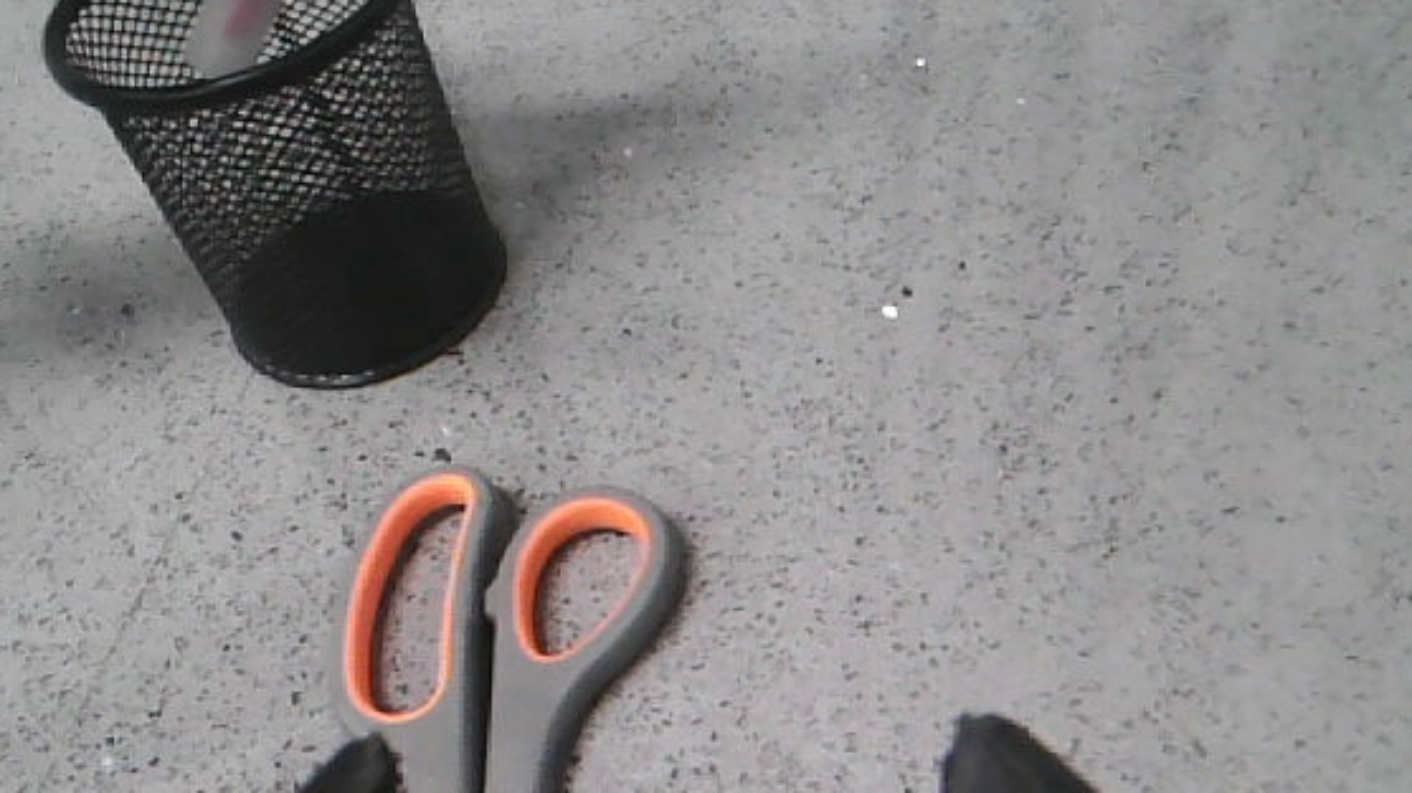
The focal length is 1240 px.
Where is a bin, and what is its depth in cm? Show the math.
Position in the image: (295, 155)
Opposite edges: (148, 187), (444, 99)
Size in the image = √((444 − 148)² + (187 − 99)²) = 309 px
Physical size ≈ 7.5 cm
Depth = focal length × physical size / size in the image = 1240 × 7.5 / 309 = 30.1 cm
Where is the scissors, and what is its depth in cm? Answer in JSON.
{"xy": [487, 665], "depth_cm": 27.1}
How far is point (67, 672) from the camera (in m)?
0.297
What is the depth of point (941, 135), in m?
0.369
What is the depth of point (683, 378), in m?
0.324
